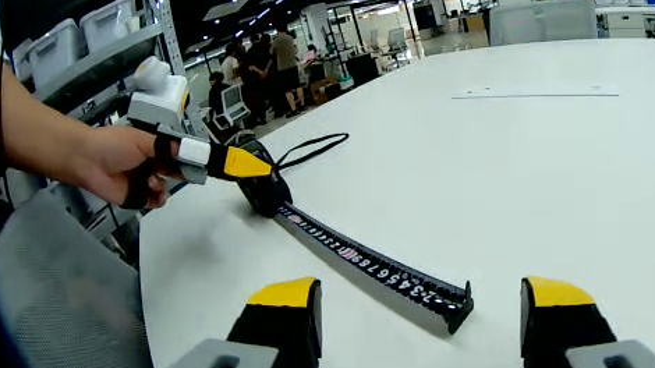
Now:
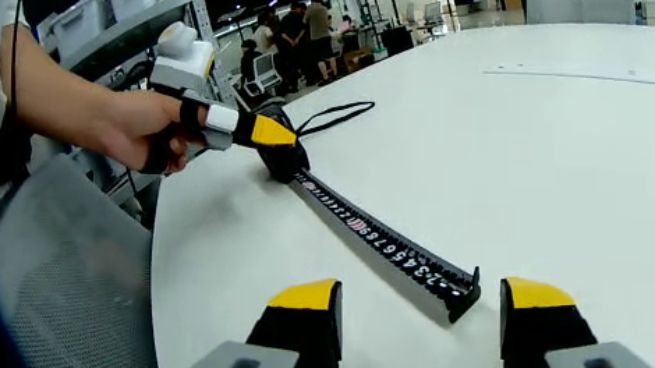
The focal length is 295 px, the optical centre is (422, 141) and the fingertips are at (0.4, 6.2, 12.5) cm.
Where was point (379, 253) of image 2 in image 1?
[374, 278]
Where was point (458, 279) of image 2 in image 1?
[452, 294]
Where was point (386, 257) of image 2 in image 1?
[381, 281]
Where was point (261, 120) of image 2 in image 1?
[233, 152]
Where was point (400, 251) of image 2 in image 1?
[393, 274]
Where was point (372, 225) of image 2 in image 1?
[363, 252]
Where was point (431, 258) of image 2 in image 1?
[423, 278]
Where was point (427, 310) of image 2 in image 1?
[425, 325]
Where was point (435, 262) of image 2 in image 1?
[428, 281]
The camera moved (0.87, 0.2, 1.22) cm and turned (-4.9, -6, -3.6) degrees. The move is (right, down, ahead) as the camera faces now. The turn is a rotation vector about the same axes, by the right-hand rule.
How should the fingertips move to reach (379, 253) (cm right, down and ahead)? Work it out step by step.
Match in image 1: (374, 278)
Lens distortion: too large to triangulate
Depth by eye ≈ 17.1 cm
Right of the camera ≈ -2.6 cm
Down from the camera ≈ 6.8 cm
Offset = (right, down, depth) - fingertips = (-2.6, 6.8, 17.1) - (0.4, 6.2, 12.5) = (-3.0, 0.6, 4.6) cm
Between the fingers? no
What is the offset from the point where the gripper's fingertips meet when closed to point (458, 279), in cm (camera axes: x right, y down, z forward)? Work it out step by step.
Match in image 1: (452, 294)
Lens distortion: significant, but it mostly cancels in the depth
Corrected for the turn = (452, 294) rotated by (4.9, 6, 3.6) degrees = (473, 268)
Parallax in x = 473 - 458 = 15 px
Pixels from centre = 473 - 422 = 51 px
Depth = (focal length · move right - pixels from centre · move ahead) / parallax = (295 · 0.87 - 51 · 1.22) / 15 = (256.65 - 62.22) / 15 = 194.43 / 15 = 13.0 cm
Right of the camera ≈ 1.7 cm
Down from the camera ≈ 6.6 cm
Offset = (right, down, depth) - fingertips = (1.7, 6.6, 13.0) - (0.4, 6.2, 12.5) = (1.3, 0.4, 0.5) cm
Between the fingers? yes
